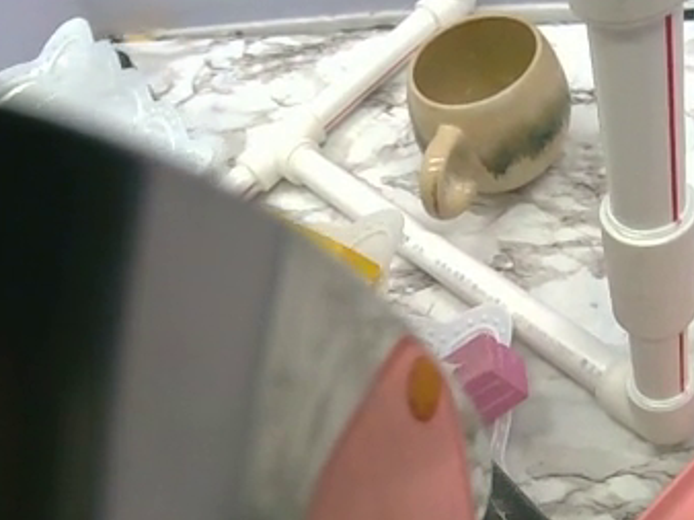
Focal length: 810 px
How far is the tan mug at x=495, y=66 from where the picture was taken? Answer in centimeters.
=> Estimated at 52.5cm.
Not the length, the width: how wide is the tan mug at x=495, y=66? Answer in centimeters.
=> Close to 9.7cm.
